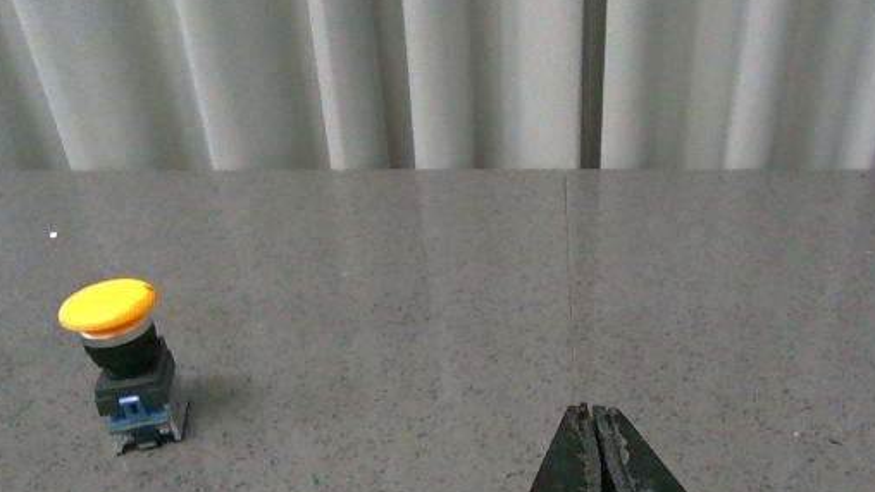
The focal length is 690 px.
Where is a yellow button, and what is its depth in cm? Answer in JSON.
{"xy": [111, 307], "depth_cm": 30.0}
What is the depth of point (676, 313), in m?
0.429
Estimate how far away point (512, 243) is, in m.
0.512
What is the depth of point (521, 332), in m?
0.412
